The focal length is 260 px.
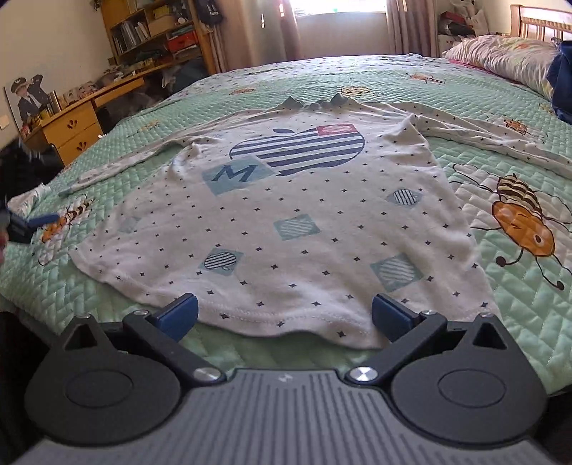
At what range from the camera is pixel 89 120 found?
1.201 metres

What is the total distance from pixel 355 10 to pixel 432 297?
2671 millimetres

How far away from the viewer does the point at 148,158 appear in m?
0.420

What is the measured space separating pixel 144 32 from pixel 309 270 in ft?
8.758

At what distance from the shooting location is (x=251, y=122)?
44.2 cm

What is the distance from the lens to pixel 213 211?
0.243m

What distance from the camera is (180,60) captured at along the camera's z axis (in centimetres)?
186.3

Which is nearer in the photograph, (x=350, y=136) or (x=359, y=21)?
(x=350, y=136)

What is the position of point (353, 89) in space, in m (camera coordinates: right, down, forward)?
(0.158, -0.337, 0.552)

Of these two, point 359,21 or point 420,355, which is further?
point 359,21

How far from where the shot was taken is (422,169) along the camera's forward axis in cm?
23.0

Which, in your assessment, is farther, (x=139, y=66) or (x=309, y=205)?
(x=139, y=66)

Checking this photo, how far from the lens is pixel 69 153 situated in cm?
109.4

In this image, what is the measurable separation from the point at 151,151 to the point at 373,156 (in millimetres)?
404

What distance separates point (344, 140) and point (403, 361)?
0.295 m

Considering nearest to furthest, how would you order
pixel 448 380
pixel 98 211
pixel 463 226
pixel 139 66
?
pixel 448 380 < pixel 463 226 < pixel 98 211 < pixel 139 66

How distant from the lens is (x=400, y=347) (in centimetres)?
6.7

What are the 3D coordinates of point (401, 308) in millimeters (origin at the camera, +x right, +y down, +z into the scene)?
(49, 32, 103)

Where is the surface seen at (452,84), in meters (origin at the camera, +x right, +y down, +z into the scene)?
(0.485, -0.434, 0.579)

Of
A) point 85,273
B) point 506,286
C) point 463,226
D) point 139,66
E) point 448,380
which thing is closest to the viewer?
point 448,380

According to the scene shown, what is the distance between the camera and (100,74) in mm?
1678

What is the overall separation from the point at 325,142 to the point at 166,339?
0.974 feet
